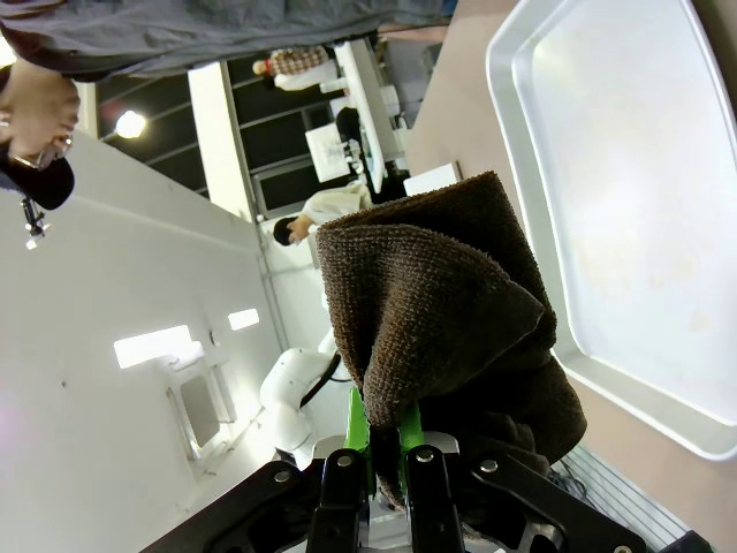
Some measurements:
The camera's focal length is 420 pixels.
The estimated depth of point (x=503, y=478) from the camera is 0.09 m.
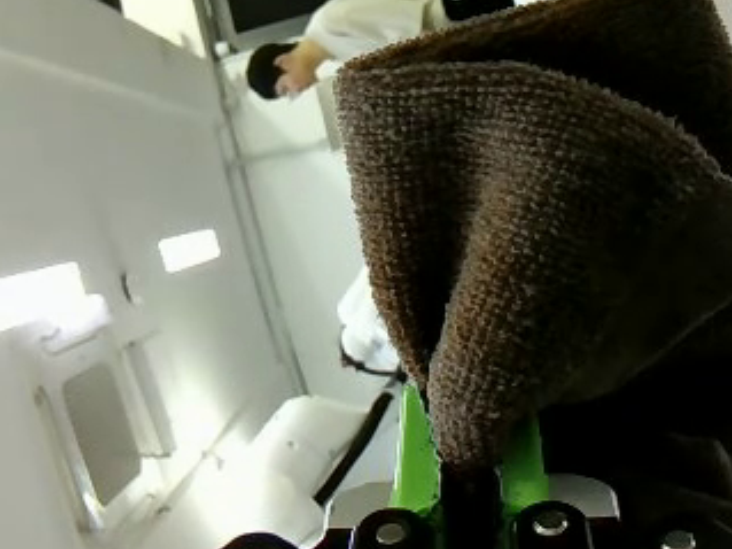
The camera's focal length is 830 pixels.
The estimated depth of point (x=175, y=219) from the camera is 4.95 m.
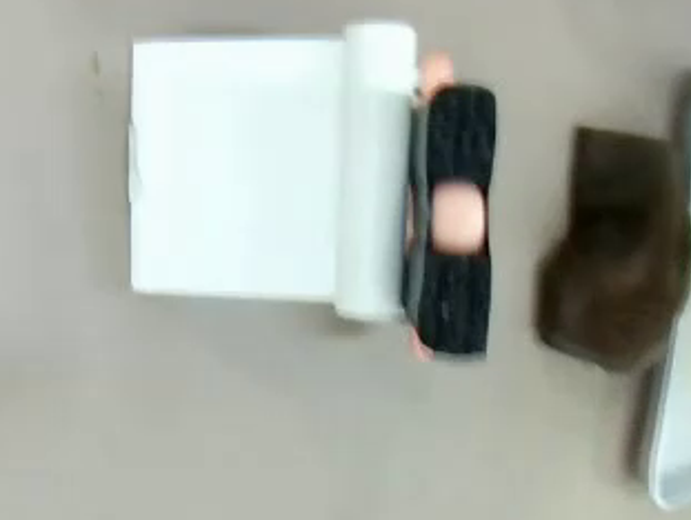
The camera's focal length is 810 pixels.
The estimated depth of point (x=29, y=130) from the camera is 0.29 m.
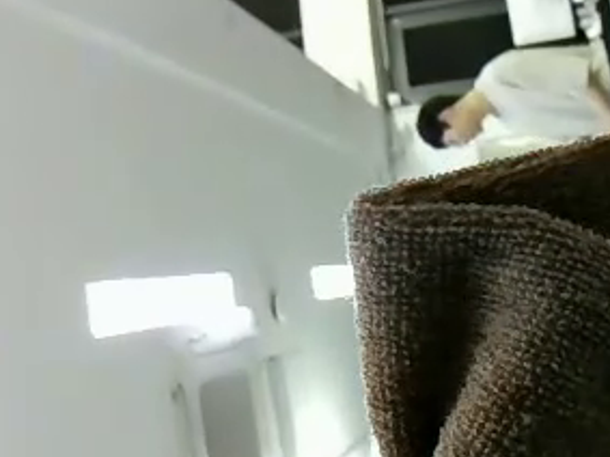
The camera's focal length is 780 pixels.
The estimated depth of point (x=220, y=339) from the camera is 3.49 m.
